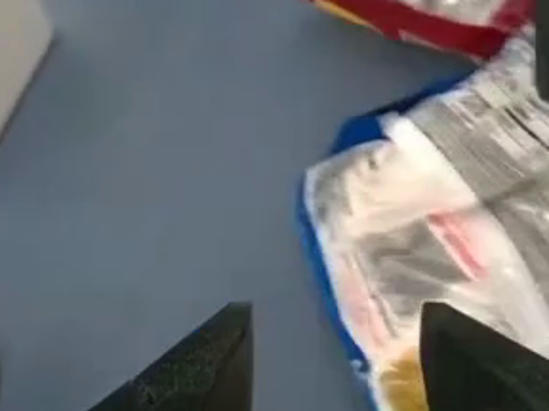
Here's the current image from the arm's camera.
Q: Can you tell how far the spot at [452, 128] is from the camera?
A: Close to 0.175 metres.
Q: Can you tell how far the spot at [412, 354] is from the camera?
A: Close to 0.140 metres.
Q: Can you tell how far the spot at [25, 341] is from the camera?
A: Close to 0.219 metres.
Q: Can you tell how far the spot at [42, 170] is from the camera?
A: Close to 0.270 metres.
